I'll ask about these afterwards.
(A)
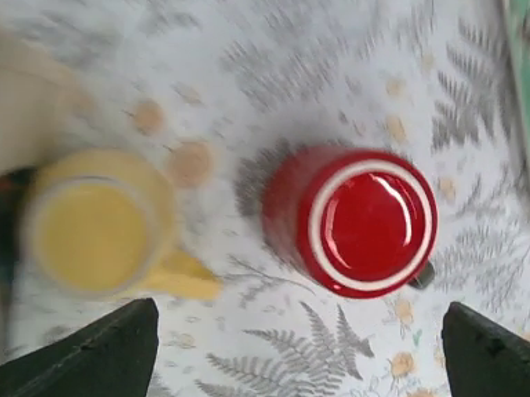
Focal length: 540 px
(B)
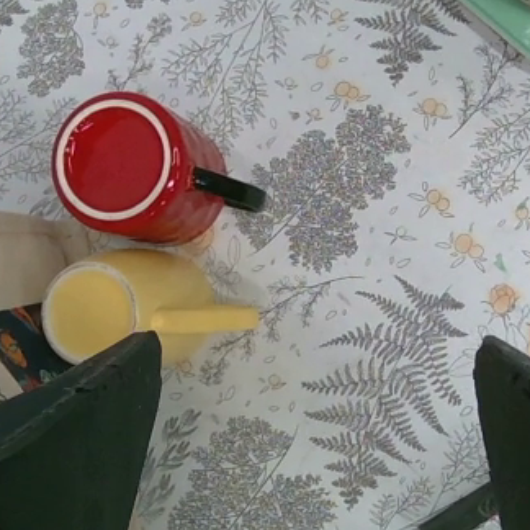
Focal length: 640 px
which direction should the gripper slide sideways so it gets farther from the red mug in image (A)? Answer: left
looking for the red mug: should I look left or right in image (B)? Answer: left
